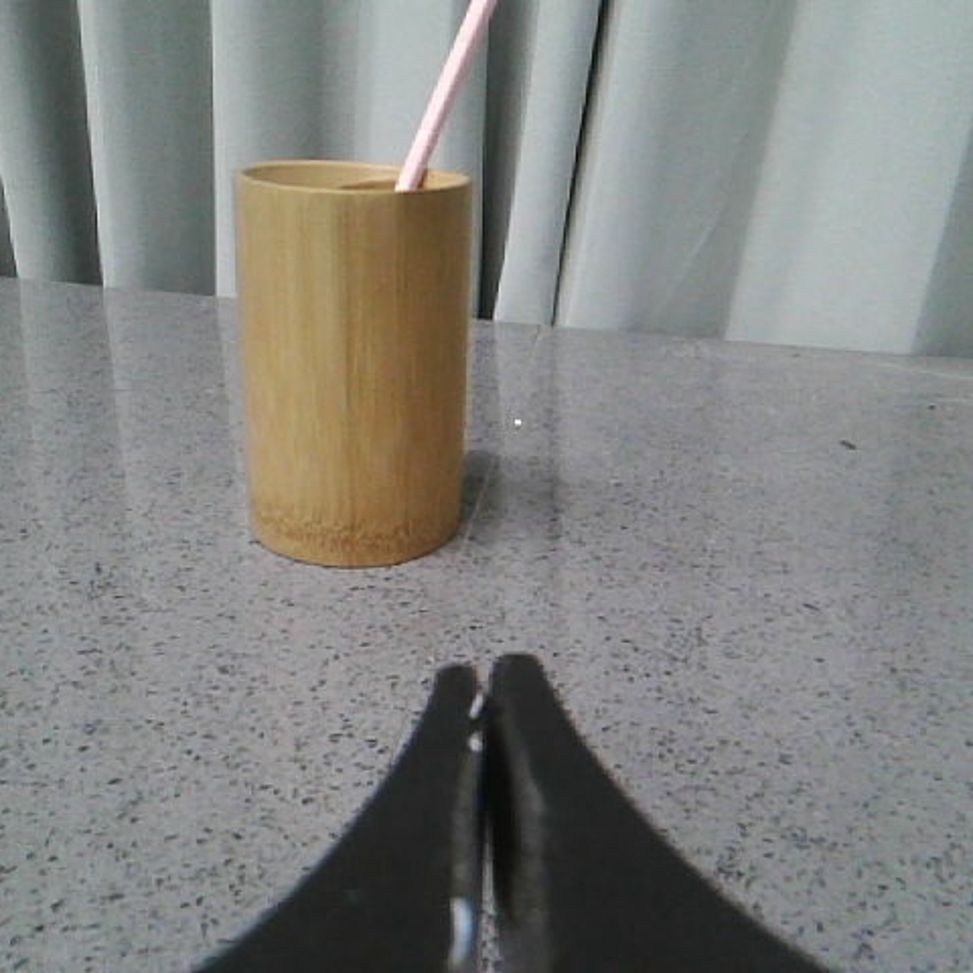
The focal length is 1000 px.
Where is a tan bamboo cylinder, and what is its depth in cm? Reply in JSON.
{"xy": [353, 365], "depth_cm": 31.8}
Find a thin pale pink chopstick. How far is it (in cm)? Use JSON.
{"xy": [442, 92], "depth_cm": 35.9}
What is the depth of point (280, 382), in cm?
32.4
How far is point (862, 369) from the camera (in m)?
0.610
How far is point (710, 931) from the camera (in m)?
0.064
